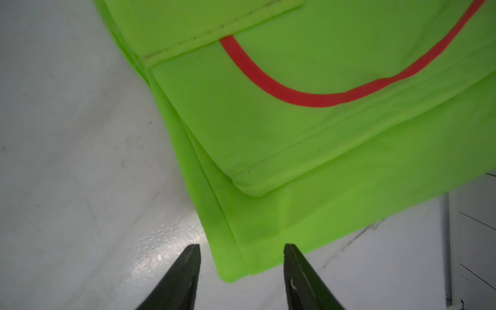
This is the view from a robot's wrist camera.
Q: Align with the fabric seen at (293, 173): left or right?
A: Right.
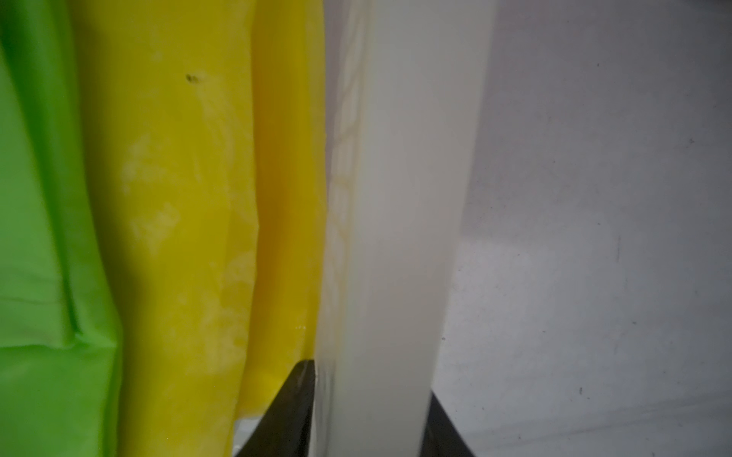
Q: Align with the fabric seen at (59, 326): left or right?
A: Left.
